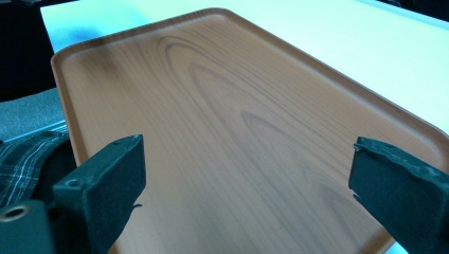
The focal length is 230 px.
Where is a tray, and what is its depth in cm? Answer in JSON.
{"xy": [222, 95], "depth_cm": 24.9}
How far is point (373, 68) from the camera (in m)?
0.279
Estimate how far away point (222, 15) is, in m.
0.386
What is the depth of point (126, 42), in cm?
33.6
